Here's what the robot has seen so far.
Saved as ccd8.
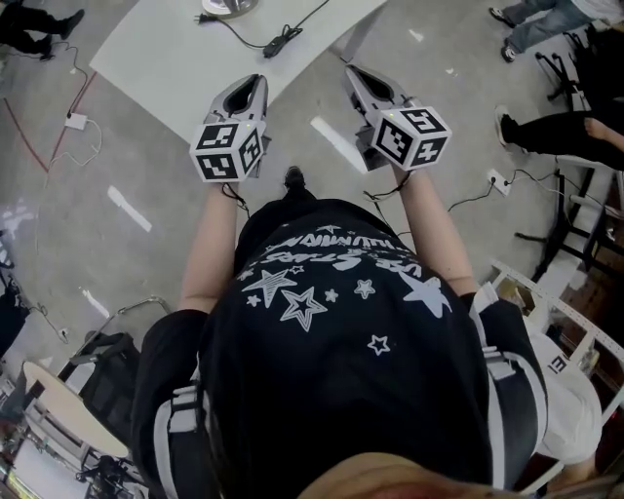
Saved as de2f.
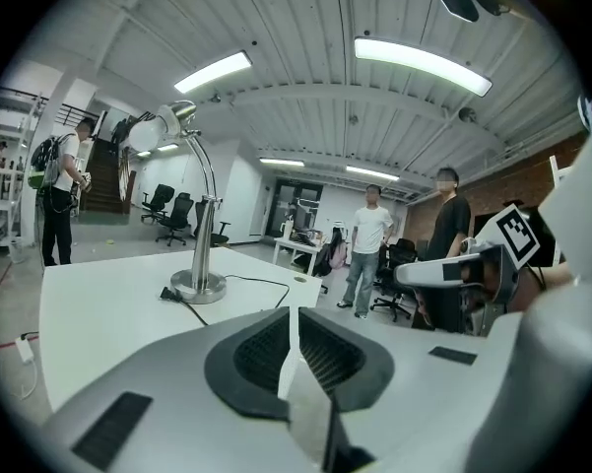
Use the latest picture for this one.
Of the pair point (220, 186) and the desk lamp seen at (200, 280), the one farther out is point (220, 186).
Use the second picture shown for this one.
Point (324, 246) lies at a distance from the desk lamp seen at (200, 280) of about 1.84m.
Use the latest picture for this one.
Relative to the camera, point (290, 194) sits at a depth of 4.84m.
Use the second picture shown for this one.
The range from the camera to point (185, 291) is 0.30m.
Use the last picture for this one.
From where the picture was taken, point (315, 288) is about 0.58m away.
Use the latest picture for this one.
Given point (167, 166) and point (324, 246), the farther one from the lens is point (167, 166).
